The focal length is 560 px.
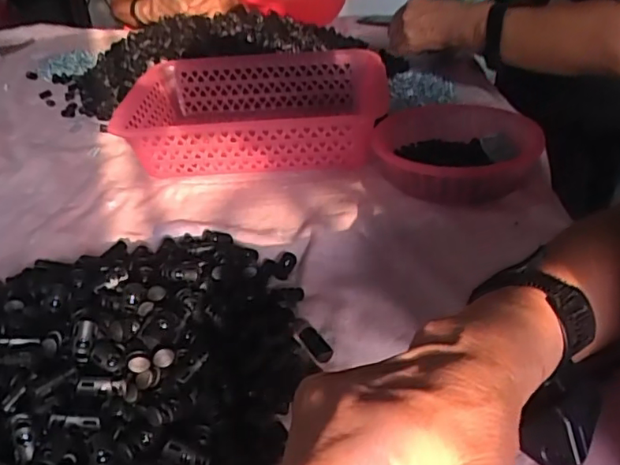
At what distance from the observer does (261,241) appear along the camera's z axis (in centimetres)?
51.6

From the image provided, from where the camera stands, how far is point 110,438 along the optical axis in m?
0.30

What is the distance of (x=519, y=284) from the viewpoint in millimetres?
307

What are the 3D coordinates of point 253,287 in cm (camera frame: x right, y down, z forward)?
(-4.5, 4.4, 44.6)

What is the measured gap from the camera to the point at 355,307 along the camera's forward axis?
43.6cm

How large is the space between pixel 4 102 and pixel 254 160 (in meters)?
0.52

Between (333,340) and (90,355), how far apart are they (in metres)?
0.16

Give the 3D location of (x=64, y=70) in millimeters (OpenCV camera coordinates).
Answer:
(-438, -289, 1000)

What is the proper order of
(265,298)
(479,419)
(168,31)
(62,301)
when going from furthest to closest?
(168,31)
(265,298)
(62,301)
(479,419)

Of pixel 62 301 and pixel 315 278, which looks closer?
pixel 62 301

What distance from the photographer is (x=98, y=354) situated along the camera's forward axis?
335 mm

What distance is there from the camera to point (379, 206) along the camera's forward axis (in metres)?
0.56

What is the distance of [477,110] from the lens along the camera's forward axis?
64.6 centimetres

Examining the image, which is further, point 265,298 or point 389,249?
point 389,249

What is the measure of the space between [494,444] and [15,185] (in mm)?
611

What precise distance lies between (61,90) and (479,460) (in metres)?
0.92

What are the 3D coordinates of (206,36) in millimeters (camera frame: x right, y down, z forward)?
(-161, -304, 872)

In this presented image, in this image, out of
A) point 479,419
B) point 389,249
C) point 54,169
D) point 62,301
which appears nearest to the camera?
point 479,419

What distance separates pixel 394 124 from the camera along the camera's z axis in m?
0.64

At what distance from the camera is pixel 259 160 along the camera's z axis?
0.62m

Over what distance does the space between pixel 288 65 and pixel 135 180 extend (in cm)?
25.0

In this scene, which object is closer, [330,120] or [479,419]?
[479,419]

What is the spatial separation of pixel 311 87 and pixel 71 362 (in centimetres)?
50.9
